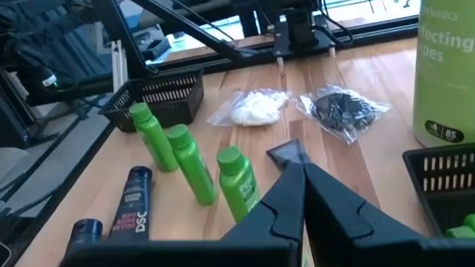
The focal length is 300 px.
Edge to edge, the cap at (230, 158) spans 0.9 inches.
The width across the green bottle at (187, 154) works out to 0.9 inches.
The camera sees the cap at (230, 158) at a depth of 10.2 inches.
